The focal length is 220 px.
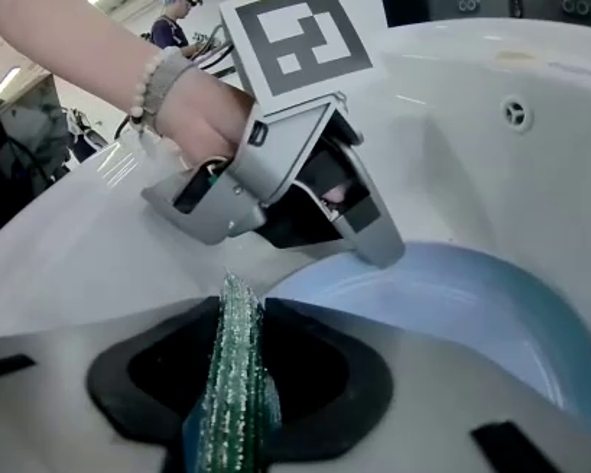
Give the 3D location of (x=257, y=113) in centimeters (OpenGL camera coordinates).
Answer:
(-1.5, 5.4, -8.5)

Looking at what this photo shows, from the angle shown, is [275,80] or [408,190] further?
[408,190]

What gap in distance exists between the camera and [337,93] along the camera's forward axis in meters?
0.087

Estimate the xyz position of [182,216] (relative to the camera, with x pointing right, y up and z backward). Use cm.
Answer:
(-6.8, 1.1, -12.0)

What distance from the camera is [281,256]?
0.208m

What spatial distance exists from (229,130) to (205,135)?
0.016 m

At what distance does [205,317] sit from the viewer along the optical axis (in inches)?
3.44

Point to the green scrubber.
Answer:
(224, 453)

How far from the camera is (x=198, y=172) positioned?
117 mm

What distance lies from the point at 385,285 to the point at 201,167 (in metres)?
0.163

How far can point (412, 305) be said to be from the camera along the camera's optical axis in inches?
6.59

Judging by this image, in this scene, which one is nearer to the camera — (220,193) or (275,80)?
(275,80)

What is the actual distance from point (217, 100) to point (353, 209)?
10.4 cm

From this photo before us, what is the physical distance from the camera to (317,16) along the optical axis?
0.237 feet

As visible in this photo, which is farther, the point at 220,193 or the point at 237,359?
the point at 220,193

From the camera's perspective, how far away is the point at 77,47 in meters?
0.066

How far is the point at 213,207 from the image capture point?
119 millimetres

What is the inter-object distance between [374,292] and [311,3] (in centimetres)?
19.3
